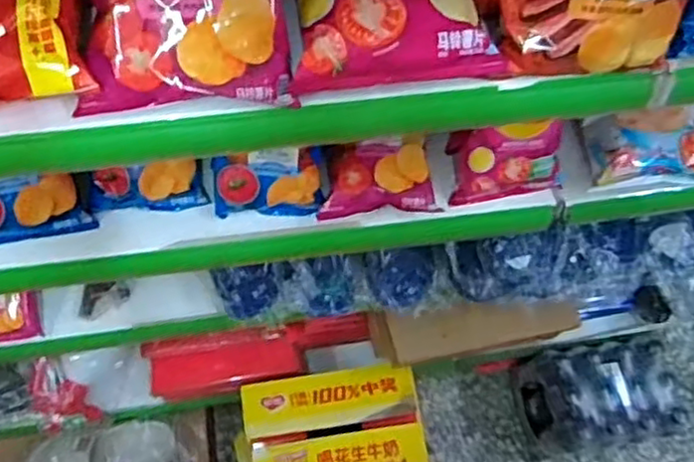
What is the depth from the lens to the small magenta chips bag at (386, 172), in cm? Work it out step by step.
Edges: (317, 217), (439, 207)
Physical size across the line of sight ~ 13.5 cm
Size in pixels = sqrt((439 - 317)**2 + (217 - 207)**2) = 122 px
Focal length ~ 680 px
Distance = focal length * physical size / size in pixels = 680 * 13.5 / 122 = 75.2 cm
